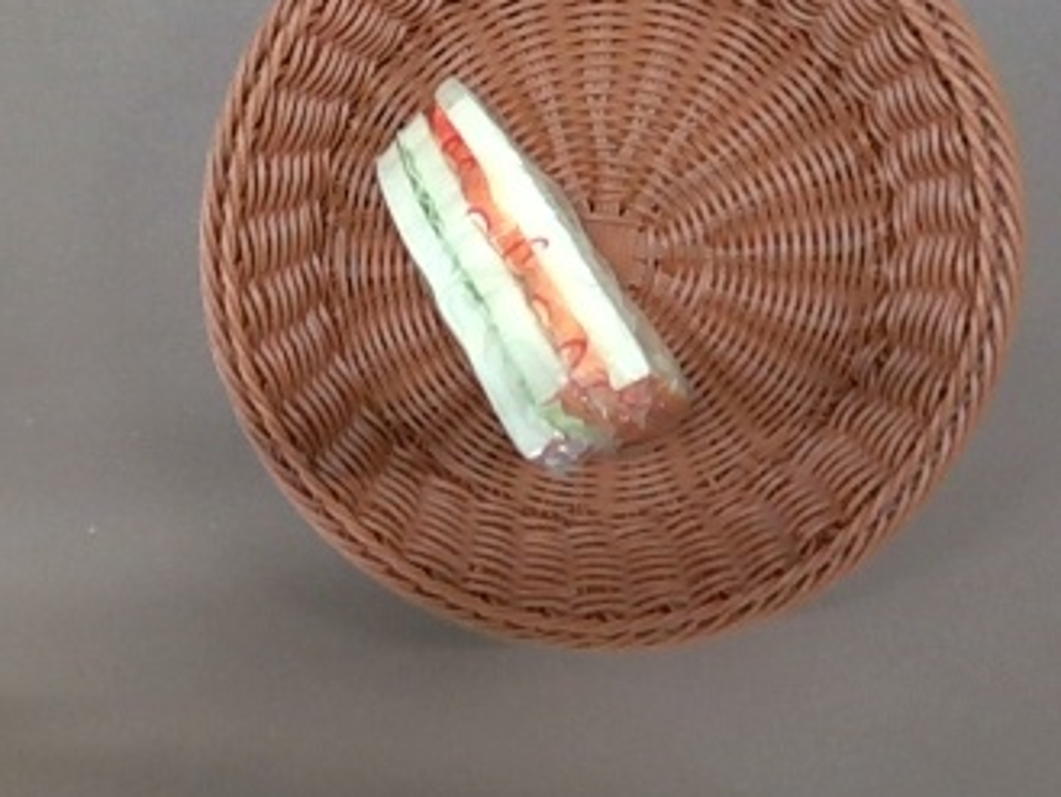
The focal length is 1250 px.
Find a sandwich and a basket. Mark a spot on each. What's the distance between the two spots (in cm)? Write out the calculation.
Sandwich: pixel (533, 295), depth ≈ 40.2 cm
Basket: pixel (840, 101), depth ≈ 46.8 cm
Gap in the image plane ≈ 14.2 cm
Depth gap = 46.8 - 40.2 = 6.6 cm
Straight-line distance = √(gap in the image plane² + depth gap²) = √(14.2² + 6.6²) = 15.7 cm
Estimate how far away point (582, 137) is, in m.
0.471
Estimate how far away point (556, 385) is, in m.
0.387
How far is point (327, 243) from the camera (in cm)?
49.2
